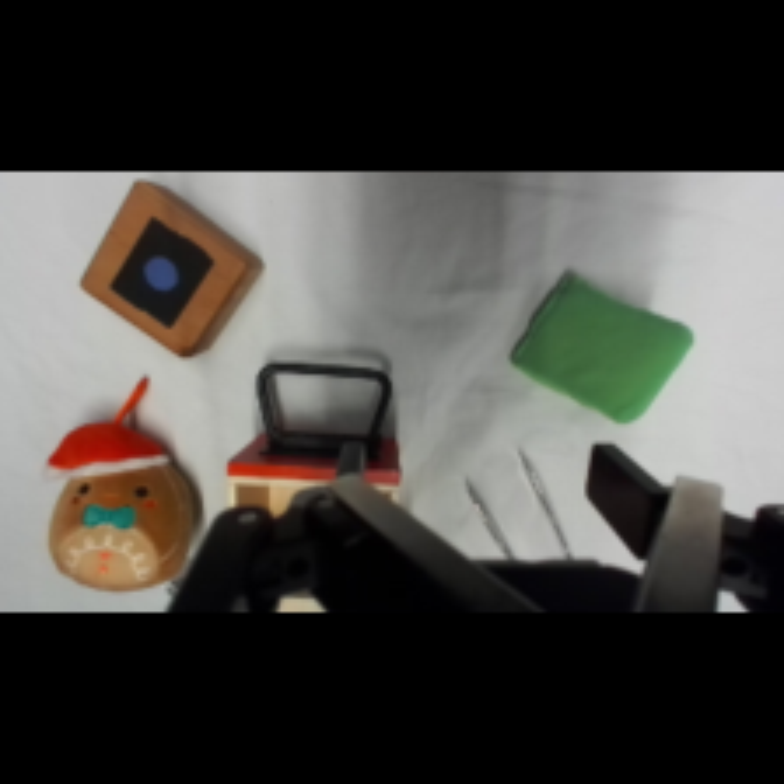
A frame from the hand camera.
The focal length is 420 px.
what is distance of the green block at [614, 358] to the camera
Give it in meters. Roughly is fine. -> Approx. 0.31 meters.
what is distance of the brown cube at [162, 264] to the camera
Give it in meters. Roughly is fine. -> Approx. 0.30 meters.
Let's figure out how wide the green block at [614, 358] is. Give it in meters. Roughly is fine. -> Approx. 0.07 meters.
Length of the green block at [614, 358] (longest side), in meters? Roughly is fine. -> Approx. 0.10 meters.
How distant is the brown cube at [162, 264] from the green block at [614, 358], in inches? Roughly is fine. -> Approx. 13 inches.
